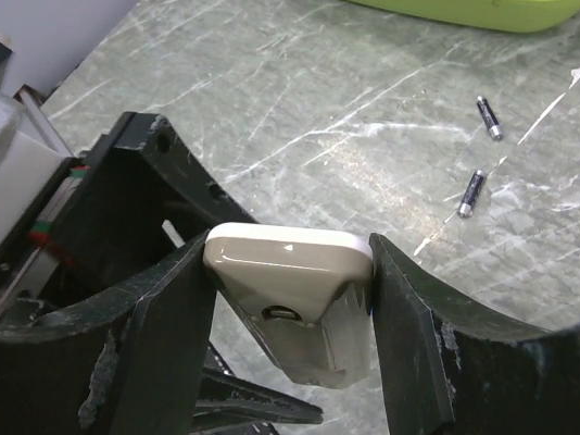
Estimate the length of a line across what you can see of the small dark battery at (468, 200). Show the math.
Physical span: about 4.4 cm
Edge pixels: (462, 217), (480, 170)
Span in the image = sqrt((480 - 462)^2 + (217 - 170)^2) = 50 px
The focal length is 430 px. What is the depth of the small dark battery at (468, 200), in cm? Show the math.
Depth = focal length * physical span / span in the image = 430 * 4.4 / 50 = 37.8 cm
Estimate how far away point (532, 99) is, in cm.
38.7
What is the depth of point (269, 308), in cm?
13.8
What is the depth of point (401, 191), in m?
0.399
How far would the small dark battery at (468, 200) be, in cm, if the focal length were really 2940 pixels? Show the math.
Depth = focal length * physical span / span in the image = 2940 * 4.4 / 50 = 258.7 cm
